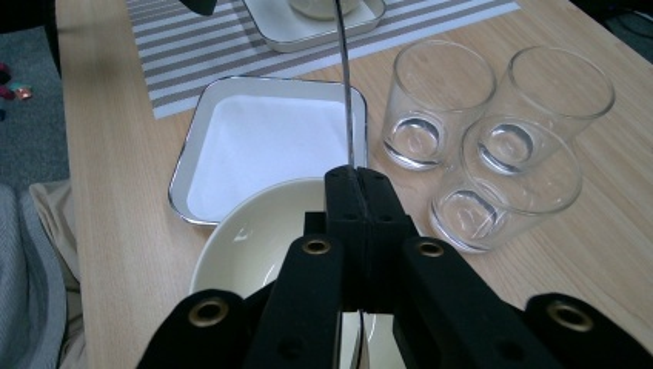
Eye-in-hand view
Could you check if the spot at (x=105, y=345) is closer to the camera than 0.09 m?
no
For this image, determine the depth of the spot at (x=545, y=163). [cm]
22
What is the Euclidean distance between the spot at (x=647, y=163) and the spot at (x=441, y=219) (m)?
0.22
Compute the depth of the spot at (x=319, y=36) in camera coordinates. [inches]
14
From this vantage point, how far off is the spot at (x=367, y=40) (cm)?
38
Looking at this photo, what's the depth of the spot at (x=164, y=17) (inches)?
15
